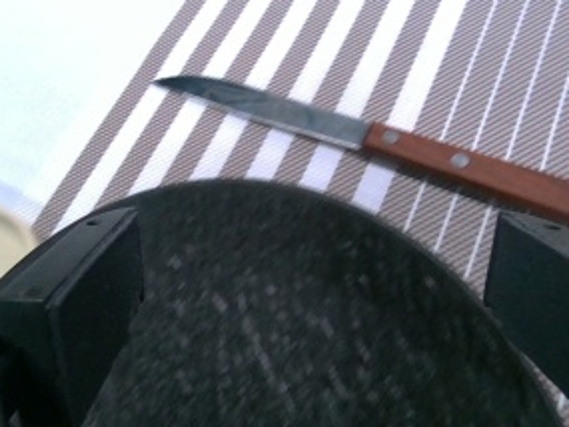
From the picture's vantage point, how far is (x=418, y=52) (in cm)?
19.6

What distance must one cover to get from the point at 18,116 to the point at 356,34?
0.173 metres

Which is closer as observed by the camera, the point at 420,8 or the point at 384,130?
the point at 384,130

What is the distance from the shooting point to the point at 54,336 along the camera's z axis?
0.062 m

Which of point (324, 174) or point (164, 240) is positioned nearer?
point (164, 240)

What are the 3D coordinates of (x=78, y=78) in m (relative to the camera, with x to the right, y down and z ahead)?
(-0.106, -0.070, 0.219)

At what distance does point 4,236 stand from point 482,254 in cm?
19.6

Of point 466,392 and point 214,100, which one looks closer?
point 466,392

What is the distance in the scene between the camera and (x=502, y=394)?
123 millimetres

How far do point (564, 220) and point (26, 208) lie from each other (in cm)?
21.9

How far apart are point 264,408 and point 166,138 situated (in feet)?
0.403

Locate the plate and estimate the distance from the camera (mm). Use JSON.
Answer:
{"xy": [280, 256], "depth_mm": 150}

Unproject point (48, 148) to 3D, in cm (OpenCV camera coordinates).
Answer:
(-11.4, -3.1, 20.5)

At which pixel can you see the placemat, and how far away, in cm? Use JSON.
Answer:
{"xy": [550, 66], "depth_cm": 18.5}

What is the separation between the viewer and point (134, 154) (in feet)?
0.647

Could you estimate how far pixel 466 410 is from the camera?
12.6 cm

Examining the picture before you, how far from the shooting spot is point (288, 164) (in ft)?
0.604

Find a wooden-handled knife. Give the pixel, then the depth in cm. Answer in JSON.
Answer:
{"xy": [410, 150], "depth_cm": 16.8}

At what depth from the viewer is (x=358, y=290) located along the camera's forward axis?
0.143 meters

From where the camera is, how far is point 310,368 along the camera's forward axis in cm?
14.1
